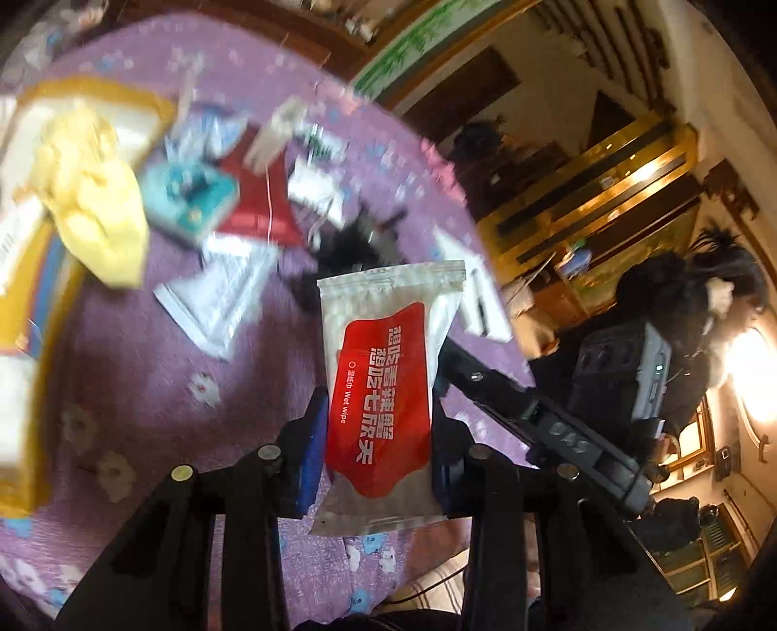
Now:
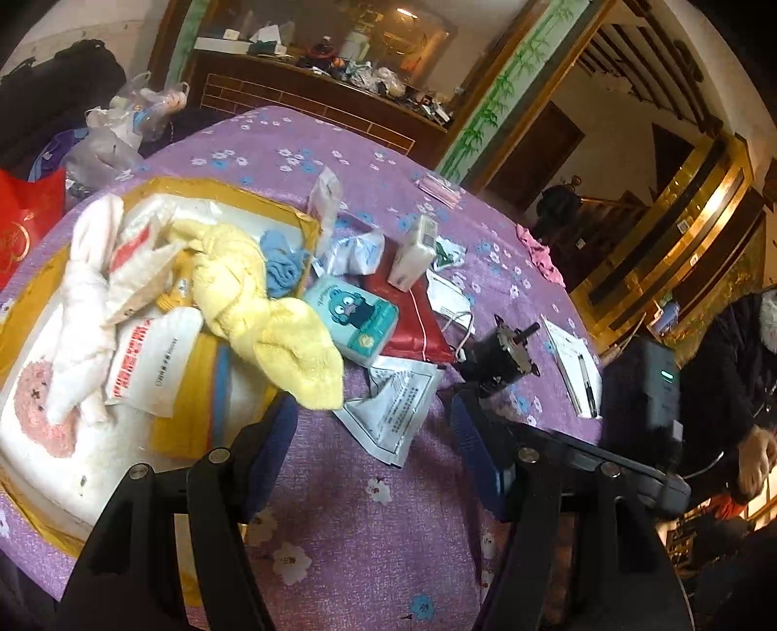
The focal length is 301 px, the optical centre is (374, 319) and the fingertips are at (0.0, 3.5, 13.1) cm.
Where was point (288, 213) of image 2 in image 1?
[147, 98]
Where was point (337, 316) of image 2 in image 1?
[173, 194]
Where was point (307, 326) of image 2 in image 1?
[118, 198]
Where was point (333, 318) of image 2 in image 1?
[168, 195]
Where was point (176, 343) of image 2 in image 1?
[18, 224]
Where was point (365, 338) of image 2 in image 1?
[194, 213]
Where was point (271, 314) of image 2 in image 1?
[85, 187]
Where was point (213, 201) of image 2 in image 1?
[79, 94]
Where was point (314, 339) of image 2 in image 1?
[124, 210]
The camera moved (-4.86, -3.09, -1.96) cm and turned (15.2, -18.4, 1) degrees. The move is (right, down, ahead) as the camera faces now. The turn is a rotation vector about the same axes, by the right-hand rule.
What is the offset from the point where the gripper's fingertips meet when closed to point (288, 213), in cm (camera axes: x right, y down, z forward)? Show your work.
Same point in image 1: (147, 98)
Lens distortion: too large to triangulate
Depth ~ 24.6 cm
Right of the camera ~ -7.6 cm
Down from the camera ~ -9.3 cm
Offset = (right, down, depth) - fingertips = (-7.6, -9.3, 24.6) - (0.0, 3.5, 13.1) = (-7.6, -12.8, 11.5) cm
If I closed now, would that point be between the fingertips? no
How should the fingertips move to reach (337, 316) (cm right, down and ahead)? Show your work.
Same point in image 1: (173, 194)
Lens distortion: too large to triangulate
Depth ~ 22.0 cm
Right of the camera = (x - centre x) * depth / focal length = (337 - 374) * 22.0 / 301 = -2.7 cm
Down from the camera = (y - centre y) * depth / focal length = (316 - 319) * 22.0 / 301 = -0.2 cm
Offset = (right, down, depth) - fingertips = (-2.7, -0.2, 22.0) - (0.0, 3.5, 13.1) = (-2.7, -3.7, 8.9) cm
If I closed now, would that point be between the fingertips? no
